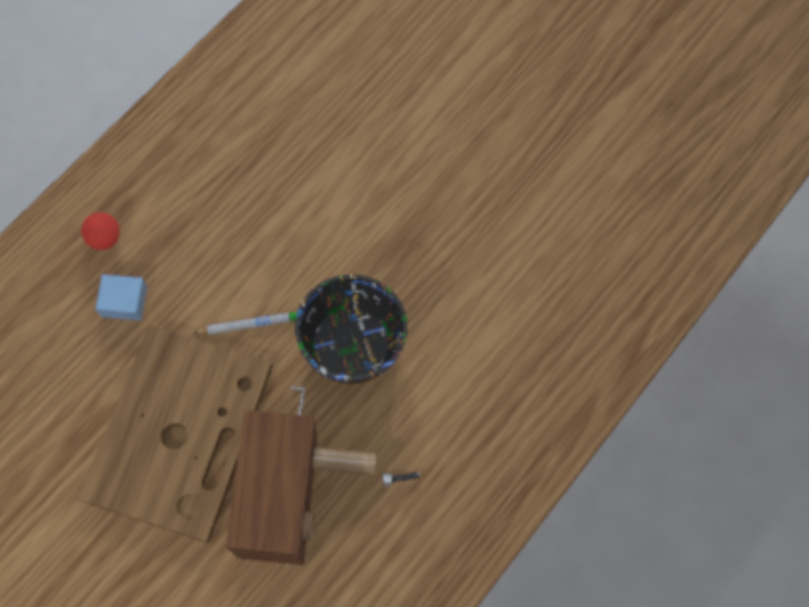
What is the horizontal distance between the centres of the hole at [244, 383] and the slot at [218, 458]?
8.5 cm
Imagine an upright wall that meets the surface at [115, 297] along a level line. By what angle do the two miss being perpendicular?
0 deg
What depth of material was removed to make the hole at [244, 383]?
1.3 cm
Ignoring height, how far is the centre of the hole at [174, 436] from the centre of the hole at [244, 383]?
9.3 cm
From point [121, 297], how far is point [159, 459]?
18.7 cm
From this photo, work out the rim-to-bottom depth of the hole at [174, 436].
1.5 cm
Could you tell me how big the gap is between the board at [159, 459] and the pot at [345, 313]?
3.7 cm
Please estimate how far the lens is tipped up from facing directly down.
23 deg
